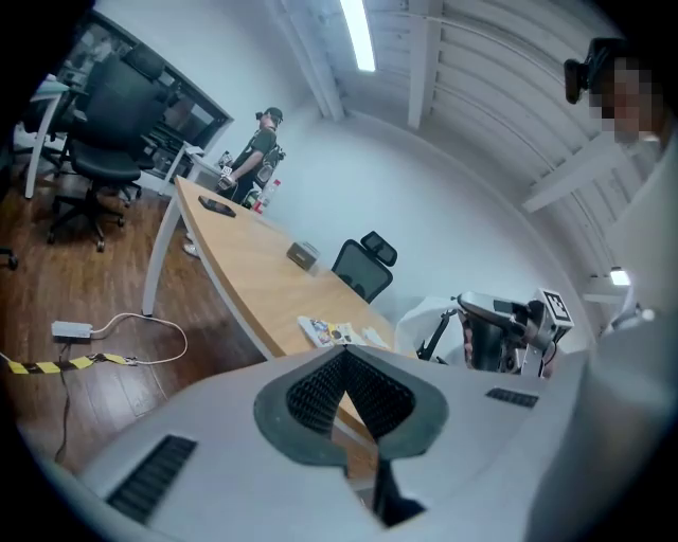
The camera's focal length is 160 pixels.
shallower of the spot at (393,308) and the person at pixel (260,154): person at pixel (260,154)
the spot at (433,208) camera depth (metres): 1.60
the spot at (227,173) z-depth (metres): 0.96
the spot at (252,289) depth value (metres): 0.30
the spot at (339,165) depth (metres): 1.90
